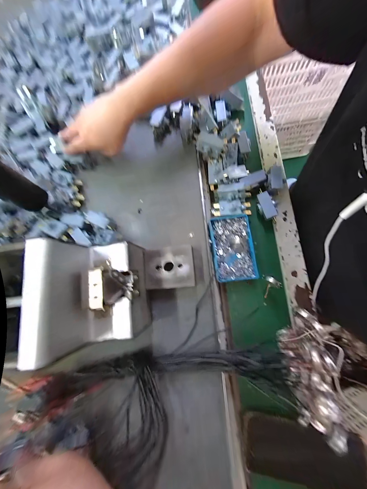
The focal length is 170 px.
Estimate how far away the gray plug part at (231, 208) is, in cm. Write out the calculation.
Opposite edges: (211, 208), (250, 207)
Physical size ≈ 7.1 cm
Apparent size = √((250 - 211)² + (208 - 207)²) = 39 px
Depth = focal length · physical size / apparent size = 170 · 7.1 / 39 = 30.9 cm
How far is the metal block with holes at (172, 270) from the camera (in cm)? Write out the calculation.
Opposite edges: (144, 267), (194, 267)
Physical size ≈ 8.5 cm
Apparent size = 194 - 144 = 50 px
Depth = focal length · physical size / apparent size = 170 · 8.5 / 50 = 28.9 cm
